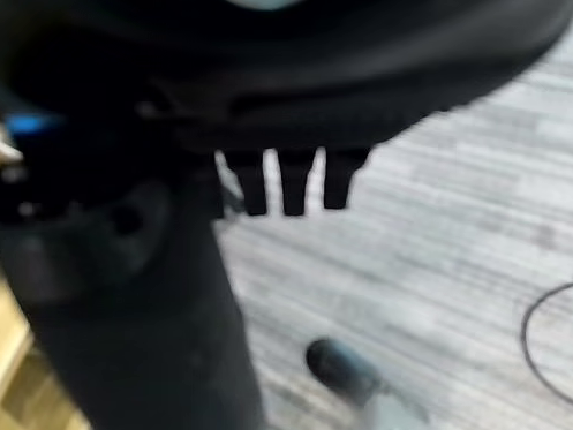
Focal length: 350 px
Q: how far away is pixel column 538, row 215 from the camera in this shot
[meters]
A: 0.538 meters
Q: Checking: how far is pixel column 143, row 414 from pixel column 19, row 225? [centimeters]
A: 5.5 centimeters
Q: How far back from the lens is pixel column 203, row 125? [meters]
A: 0.068 meters
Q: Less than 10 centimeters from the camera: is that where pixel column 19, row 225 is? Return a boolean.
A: True
